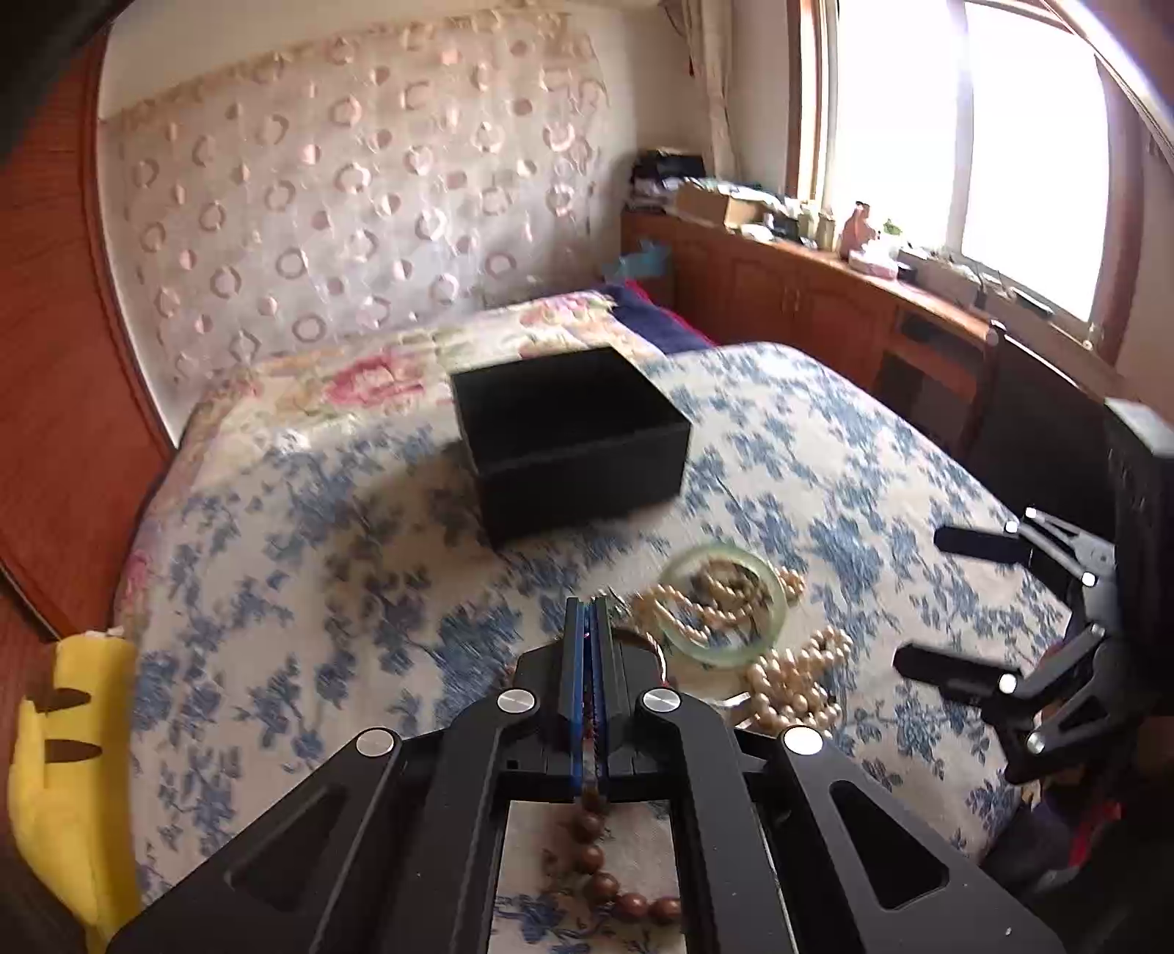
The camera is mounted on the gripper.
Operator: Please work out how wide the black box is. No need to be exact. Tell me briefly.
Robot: Around 15 cm across.
